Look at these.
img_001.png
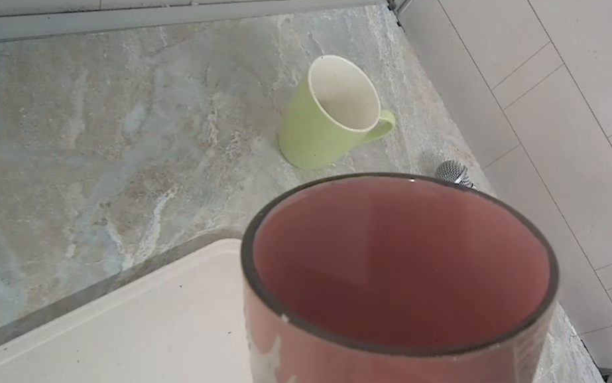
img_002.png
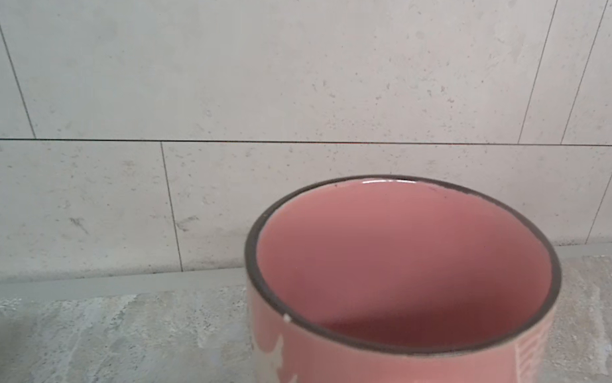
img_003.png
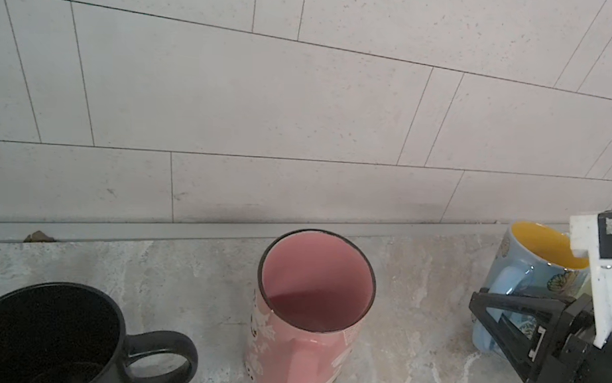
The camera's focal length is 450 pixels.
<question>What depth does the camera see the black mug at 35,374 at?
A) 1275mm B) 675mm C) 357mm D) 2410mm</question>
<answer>C</answer>
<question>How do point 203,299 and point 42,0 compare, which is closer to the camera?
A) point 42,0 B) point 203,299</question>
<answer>A</answer>
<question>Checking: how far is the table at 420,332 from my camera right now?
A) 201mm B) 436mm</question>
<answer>B</answer>
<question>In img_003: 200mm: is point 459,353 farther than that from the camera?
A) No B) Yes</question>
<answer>B</answer>
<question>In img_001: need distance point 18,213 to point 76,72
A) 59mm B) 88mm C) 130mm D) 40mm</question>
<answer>C</answer>
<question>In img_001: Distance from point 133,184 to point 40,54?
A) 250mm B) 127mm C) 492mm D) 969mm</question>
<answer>B</answer>
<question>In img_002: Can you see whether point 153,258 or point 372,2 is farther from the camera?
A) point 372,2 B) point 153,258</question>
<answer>B</answer>
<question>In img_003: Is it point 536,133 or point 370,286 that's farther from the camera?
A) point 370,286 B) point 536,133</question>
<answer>B</answer>
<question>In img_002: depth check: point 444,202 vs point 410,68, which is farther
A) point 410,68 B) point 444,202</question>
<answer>A</answer>
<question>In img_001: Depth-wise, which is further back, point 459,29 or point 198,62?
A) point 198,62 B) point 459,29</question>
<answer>B</answer>
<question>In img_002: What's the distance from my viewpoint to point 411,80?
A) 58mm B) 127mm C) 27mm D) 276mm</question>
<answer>D</answer>
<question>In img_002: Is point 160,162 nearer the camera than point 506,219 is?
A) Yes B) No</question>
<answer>B</answer>
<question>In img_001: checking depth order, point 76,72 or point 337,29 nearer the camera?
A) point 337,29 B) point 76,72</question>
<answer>B</answer>
